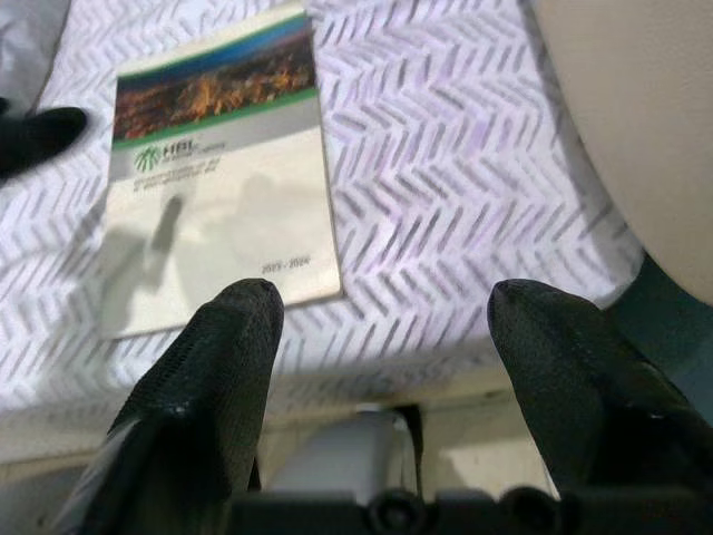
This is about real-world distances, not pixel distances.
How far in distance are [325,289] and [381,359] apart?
0.212ft

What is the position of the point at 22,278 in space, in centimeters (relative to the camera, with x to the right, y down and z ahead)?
(-28.6, 1.4, 38.3)

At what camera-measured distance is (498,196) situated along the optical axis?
31.7cm

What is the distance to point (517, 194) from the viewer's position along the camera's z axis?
1.034 feet

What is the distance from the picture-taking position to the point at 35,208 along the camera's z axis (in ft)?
1.318

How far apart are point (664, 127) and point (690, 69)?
2.6 cm

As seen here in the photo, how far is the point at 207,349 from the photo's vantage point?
0.223ft

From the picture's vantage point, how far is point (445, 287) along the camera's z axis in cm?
30.8

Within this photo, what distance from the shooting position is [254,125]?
0.378 m

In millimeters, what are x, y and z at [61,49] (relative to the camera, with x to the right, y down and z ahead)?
(-311, -223, 472)

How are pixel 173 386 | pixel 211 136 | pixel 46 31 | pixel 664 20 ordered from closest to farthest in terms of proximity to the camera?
pixel 173 386
pixel 664 20
pixel 211 136
pixel 46 31

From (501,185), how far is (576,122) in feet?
0.222

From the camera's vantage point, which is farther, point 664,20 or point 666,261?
point 666,261

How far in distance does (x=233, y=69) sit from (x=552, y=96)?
270 millimetres

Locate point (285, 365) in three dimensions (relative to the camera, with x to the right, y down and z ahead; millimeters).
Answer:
(-54, 77, 337)

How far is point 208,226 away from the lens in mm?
360

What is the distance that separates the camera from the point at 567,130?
1.063 ft

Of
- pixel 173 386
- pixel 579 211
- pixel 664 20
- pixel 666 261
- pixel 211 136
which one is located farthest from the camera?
pixel 211 136

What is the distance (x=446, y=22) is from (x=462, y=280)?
0.727 feet

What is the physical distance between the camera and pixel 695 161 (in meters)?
0.182

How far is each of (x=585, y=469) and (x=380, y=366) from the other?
0.915 ft

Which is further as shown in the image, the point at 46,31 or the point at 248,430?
the point at 46,31

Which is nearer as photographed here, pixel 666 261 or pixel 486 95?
pixel 666 261
